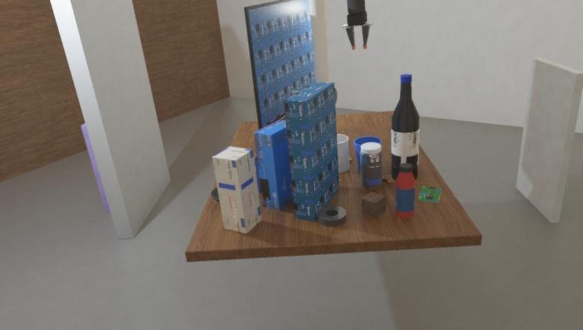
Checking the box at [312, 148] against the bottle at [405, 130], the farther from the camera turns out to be the bottle.
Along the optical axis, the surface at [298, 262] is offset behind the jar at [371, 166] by 0.8m.
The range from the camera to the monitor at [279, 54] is 1.5m.
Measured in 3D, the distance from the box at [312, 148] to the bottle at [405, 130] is 0.3m.
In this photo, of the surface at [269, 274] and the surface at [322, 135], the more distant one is the surface at [269, 274].
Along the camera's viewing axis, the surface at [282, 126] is 1.1m out.
